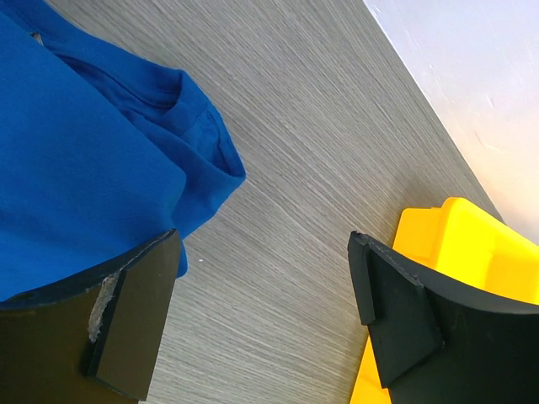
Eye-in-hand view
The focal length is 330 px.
Is the blue cloth seen at <119, 155> sitting left or right of the fingertips? Answer: I'm going with left.
Is the yellow bin seen at <506, 257> sitting left or right of the fingertips? Answer: I'm going with right.
how far in front of the tool tip is the yellow bin seen at <506, 257>, along the approach Answer: 0.142 m.
Along the line the hand is pointing, how far ahead of the fingertips does the blue cloth seen at <119, 155> lie? Answer: 0.035 m in the pointing direction.
